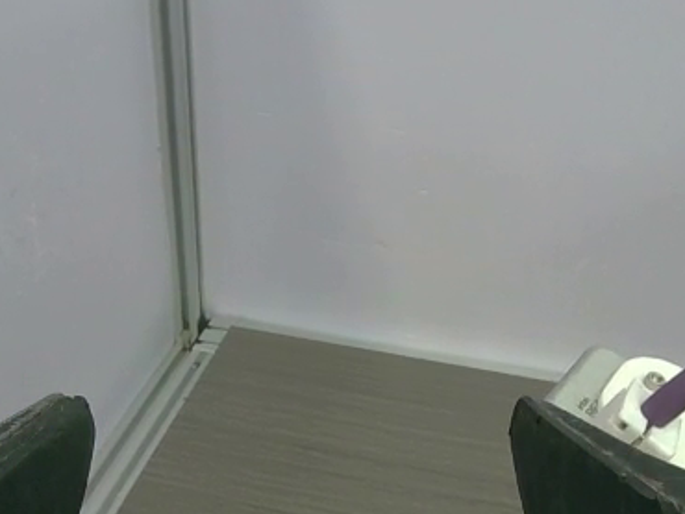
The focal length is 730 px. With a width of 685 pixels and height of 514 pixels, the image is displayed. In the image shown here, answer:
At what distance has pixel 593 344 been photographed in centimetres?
75.9

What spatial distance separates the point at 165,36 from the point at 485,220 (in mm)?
346

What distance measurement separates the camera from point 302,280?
0.798 meters

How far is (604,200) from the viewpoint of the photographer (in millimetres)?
687

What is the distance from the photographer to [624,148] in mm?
662

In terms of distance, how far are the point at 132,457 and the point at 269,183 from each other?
0.997 ft

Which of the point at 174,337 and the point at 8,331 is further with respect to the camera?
the point at 174,337

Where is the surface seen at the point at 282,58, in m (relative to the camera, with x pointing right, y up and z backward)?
(-0.056, 0.183, -0.691)

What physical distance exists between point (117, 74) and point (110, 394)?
0.291 metres

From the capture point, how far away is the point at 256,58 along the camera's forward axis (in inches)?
27.40

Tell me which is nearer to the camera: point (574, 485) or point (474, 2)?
point (574, 485)

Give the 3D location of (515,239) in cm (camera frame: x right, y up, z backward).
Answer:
(16.9, 1.6, -72.4)

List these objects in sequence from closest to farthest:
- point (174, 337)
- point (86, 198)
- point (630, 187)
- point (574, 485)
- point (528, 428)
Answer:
point (574, 485) → point (528, 428) → point (86, 198) → point (630, 187) → point (174, 337)

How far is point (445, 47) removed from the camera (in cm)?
65.6

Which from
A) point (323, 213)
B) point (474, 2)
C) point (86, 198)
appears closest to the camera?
point (86, 198)

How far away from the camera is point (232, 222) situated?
30.90 inches

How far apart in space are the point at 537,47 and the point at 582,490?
583mm

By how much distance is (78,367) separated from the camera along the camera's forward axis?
2.026 ft

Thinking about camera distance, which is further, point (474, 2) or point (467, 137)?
point (467, 137)

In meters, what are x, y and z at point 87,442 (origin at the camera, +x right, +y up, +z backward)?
(-0.053, -0.038, -0.145)

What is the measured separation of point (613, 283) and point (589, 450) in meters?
0.653

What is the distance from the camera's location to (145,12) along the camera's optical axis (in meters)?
0.649

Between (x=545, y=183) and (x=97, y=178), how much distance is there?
40.2 cm
